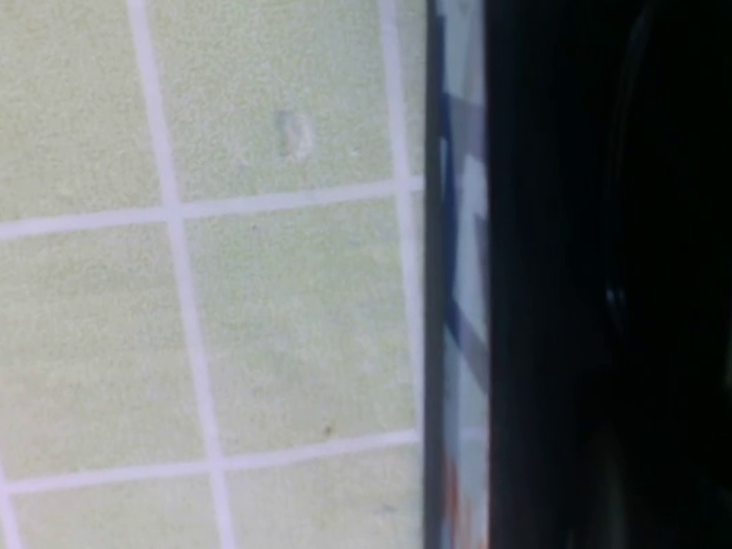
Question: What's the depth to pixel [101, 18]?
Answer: About 13 cm.

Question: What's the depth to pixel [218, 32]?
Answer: About 13 cm.

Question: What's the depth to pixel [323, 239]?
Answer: About 14 cm.

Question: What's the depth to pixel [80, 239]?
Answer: About 14 cm.

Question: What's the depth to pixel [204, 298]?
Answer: About 14 cm.

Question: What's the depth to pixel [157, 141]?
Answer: About 14 cm.

